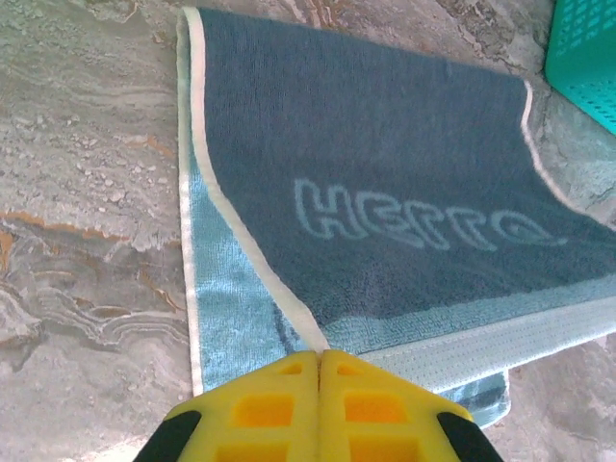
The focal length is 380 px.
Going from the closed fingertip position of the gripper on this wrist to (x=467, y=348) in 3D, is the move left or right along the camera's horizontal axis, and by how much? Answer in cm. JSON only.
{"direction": "right", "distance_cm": 5.1}

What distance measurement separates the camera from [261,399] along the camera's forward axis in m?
0.071

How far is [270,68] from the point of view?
0.205m

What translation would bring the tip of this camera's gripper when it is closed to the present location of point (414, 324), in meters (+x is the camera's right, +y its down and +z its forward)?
(0.034, -0.003, 0.038)

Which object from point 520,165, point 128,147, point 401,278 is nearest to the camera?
point 401,278

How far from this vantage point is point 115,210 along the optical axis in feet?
0.595

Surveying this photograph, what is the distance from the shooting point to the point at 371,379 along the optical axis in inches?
2.94

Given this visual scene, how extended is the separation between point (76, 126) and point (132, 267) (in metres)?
0.070

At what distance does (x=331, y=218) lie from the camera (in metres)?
0.203

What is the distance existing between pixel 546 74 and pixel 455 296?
294 millimetres

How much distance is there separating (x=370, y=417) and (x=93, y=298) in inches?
6.11

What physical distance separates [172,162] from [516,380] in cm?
32.4

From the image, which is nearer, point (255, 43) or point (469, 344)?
point (469, 344)

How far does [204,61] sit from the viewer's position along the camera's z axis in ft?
0.605

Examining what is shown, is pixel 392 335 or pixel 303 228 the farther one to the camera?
pixel 303 228

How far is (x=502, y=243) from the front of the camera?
0.217m

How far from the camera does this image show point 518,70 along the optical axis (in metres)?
0.325

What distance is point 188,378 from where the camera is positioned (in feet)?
0.646

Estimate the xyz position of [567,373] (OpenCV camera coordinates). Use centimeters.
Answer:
(24.4, 13.7, 35.8)

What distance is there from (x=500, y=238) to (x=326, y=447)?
0.202 meters

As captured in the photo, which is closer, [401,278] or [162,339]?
[401,278]

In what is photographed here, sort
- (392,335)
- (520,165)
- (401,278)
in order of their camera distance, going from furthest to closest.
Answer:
(520,165), (401,278), (392,335)

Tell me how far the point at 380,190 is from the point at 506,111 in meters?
0.151

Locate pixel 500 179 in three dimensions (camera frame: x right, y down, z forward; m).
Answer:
(0.139, -0.039, 0.279)

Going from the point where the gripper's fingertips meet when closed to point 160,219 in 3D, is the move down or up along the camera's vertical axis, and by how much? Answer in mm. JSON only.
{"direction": "up", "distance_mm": 41}

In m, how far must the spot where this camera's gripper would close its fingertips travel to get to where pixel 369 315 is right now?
0.041

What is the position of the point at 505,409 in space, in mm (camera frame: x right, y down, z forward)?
(158, 146, 307)
